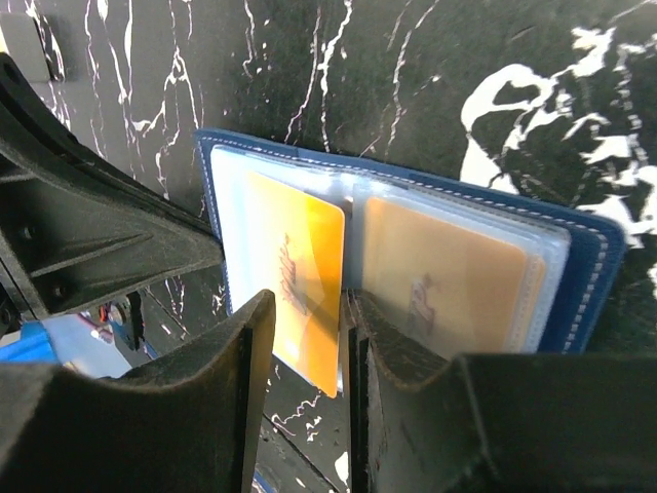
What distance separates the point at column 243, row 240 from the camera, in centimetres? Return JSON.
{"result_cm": 17.3}
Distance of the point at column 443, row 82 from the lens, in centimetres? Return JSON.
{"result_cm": 10.9}
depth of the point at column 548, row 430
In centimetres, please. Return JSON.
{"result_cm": 3.1}
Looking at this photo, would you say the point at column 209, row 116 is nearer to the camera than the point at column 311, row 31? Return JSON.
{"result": false}
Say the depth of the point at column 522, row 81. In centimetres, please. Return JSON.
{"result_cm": 9.7}
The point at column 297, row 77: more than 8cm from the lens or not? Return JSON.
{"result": true}
